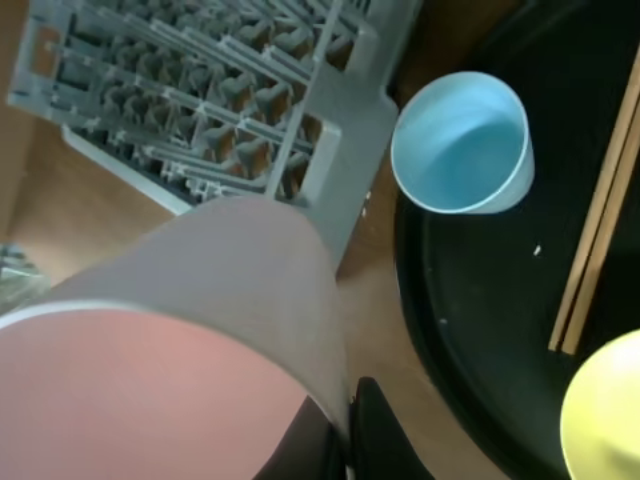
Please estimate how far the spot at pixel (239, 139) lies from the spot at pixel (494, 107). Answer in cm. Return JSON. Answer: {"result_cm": 26.3}
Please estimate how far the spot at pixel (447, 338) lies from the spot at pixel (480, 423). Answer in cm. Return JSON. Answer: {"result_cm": 6.0}
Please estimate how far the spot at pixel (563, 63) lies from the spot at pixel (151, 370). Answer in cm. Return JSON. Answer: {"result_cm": 30.2}
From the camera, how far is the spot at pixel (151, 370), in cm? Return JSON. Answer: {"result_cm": 12.2}
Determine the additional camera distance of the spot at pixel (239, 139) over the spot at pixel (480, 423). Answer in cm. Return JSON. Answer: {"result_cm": 14.6}
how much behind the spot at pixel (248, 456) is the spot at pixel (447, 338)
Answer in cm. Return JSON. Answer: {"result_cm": 18.9}
